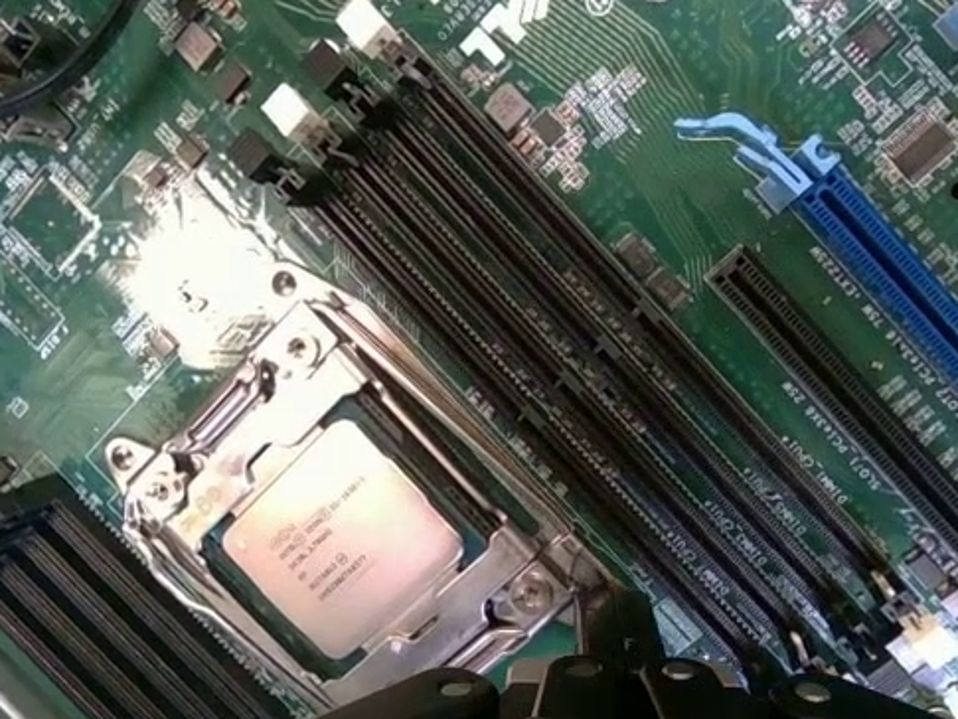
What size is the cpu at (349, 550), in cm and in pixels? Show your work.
True size ≈ 3.8 cm
Edges: (278, 478), (406, 607)
Size in pixels = √((406 − 278)² + (607 − 478)²) = 182 px
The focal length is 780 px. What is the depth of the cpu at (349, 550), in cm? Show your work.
Depth = focal length × true size / size in pixels = 780 × 3.8 / 182 = 16.3 cm
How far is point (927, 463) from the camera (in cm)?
14.0
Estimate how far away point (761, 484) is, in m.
0.152
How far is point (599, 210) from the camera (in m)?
0.150
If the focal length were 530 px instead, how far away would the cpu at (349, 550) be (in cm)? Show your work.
Depth = focal length × true size / size in pixels = 530 × 3.8 / 182 = 11.1 cm
